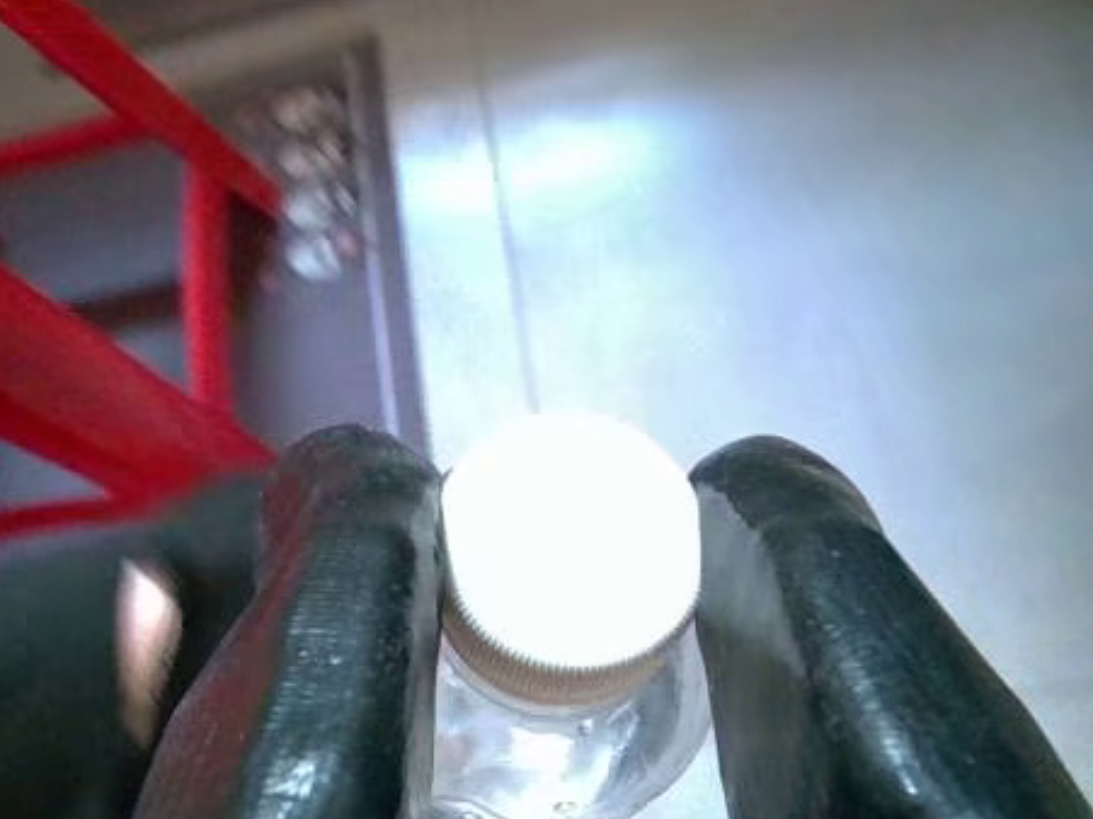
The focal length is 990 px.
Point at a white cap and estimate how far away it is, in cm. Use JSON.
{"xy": [570, 517], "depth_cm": 9.1}
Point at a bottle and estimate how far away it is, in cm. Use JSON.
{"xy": [570, 662], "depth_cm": 8.6}
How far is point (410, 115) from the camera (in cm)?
91.5
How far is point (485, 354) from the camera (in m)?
0.827
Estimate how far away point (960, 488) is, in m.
0.716
